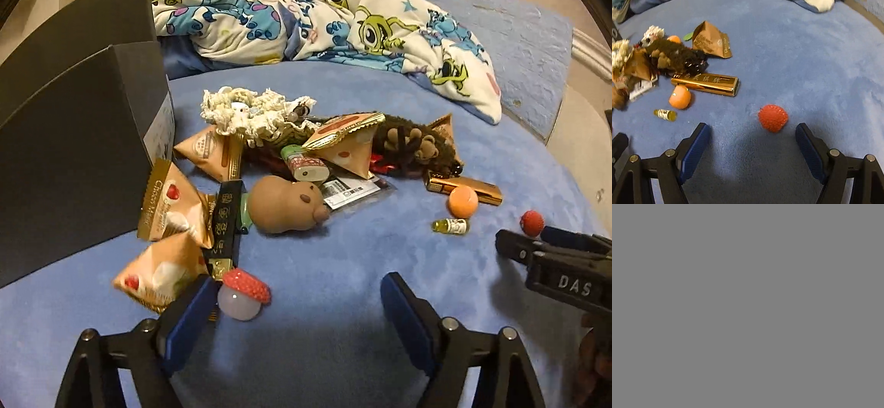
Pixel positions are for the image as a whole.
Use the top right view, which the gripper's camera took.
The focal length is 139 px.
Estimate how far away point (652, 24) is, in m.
0.305
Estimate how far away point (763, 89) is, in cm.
13.8
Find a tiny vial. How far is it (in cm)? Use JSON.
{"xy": [665, 113], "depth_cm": 11.7}
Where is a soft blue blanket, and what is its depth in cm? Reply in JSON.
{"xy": [821, 65], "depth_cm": 14.8}
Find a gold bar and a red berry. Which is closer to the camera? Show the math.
Gold bar: pixel (706, 83), depth ~ 13.6 cm
Red berry: pixel (773, 118), depth ~ 10.8 cm
Compare the depths: 10.8 < 13.6
Closer: red berry
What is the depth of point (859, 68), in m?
0.140
